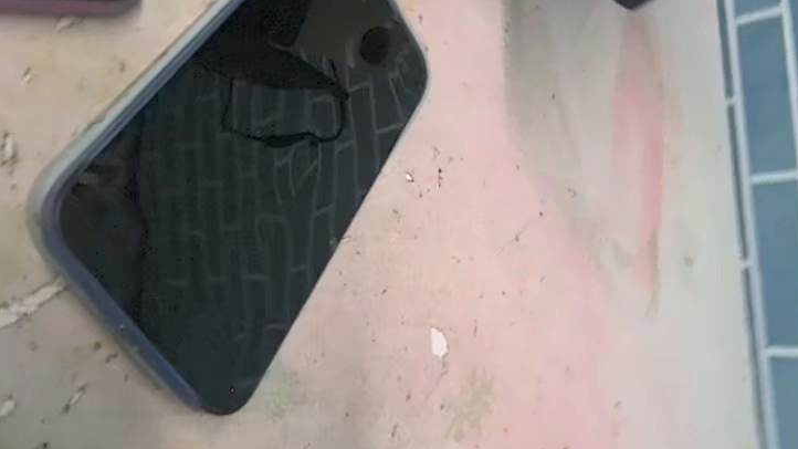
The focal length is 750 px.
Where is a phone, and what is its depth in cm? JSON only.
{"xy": [198, 202], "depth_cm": 20.2}
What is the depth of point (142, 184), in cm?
18.9
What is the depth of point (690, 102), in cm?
53.9
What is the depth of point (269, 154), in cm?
22.3
